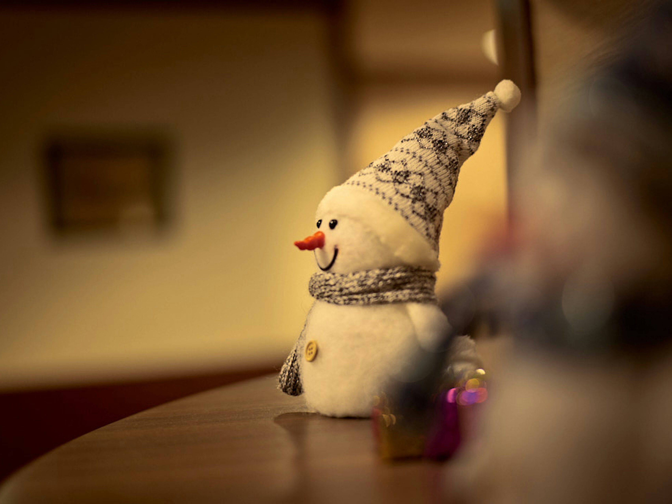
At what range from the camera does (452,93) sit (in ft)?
9.22

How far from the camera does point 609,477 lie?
0.25 metres

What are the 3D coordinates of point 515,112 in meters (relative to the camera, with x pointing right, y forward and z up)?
(0.20, 0.67, 0.15)

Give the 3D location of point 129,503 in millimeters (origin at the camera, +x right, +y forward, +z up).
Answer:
(-118, 354, -144)

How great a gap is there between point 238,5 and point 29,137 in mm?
1217

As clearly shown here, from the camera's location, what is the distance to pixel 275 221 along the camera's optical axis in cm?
319

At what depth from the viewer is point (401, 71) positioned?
2797 mm

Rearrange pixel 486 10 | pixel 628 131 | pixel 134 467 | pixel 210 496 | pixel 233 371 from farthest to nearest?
pixel 233 371
pixel 486 10
pixel 134 467
pixel 210 496
pixel 628 131

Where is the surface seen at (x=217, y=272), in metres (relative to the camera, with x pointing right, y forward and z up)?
(-0.61, 3.14, -0.10)

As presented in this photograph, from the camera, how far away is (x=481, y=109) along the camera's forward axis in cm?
54

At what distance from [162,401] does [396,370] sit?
191 centimetres

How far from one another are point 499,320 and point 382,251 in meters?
0.12

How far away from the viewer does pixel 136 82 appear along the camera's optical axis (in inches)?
122

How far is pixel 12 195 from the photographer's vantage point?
2.97m

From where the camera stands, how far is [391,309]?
510mm

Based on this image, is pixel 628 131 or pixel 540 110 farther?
pixel 540 110

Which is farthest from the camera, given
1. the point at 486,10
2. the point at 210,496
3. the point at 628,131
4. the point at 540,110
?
the point at 486,10

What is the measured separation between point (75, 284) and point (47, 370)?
0.42m

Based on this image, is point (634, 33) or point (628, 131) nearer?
point (628, 131)

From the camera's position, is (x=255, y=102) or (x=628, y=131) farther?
(x=255, y=102)

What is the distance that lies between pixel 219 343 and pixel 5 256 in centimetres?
109

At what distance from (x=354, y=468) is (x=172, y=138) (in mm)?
2960

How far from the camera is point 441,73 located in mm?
2788
